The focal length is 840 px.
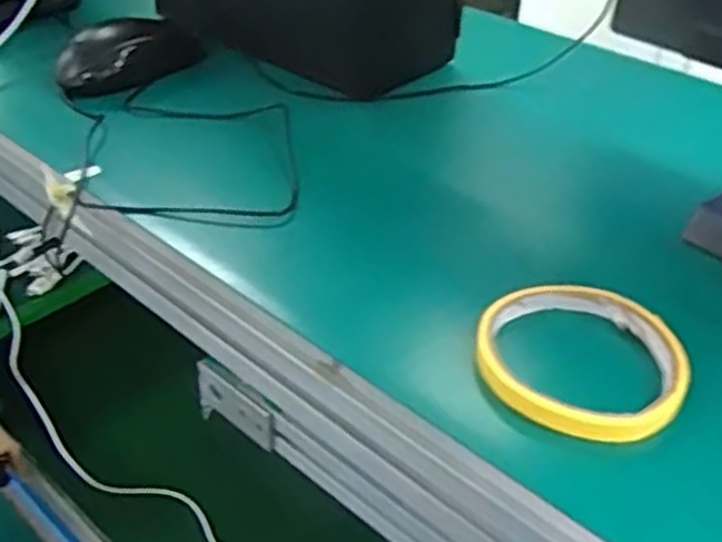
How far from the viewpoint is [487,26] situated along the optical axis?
0.62m

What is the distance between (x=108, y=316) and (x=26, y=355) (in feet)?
0.33

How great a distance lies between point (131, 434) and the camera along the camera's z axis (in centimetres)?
90.1

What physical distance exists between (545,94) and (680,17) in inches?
5.23

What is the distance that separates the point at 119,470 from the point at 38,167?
481mm

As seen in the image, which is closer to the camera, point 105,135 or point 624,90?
point 105,135

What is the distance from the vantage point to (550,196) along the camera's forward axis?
1.934 ft

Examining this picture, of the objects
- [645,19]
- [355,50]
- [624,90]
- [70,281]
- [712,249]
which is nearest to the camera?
[712,249]

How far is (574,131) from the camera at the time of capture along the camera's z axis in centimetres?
60.0

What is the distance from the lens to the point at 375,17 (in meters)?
0.66

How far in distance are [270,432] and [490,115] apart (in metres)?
0.29

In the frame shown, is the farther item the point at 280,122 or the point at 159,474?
the point at 159,474

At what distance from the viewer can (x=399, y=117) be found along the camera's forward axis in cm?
59.8

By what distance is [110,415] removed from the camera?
90.7cm

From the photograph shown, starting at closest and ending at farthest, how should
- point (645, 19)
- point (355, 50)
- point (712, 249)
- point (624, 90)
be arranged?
1. point (712, 249)
2. point (645, 19)
3. point (624, 90)
4. point (355, 50)

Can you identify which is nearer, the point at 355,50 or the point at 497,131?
the point at 497,131

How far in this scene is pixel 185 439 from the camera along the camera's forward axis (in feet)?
2.98

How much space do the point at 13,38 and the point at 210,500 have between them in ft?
1.71

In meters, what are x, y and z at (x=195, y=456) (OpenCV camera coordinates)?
(-0.182, 0.204, 0.908)

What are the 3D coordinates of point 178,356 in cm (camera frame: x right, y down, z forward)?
(-20.6, 9.7, 93.2)

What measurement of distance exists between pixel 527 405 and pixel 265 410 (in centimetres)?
32.1

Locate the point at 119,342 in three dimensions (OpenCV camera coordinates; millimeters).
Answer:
(-271, 80, 921)

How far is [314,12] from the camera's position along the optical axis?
0.61m
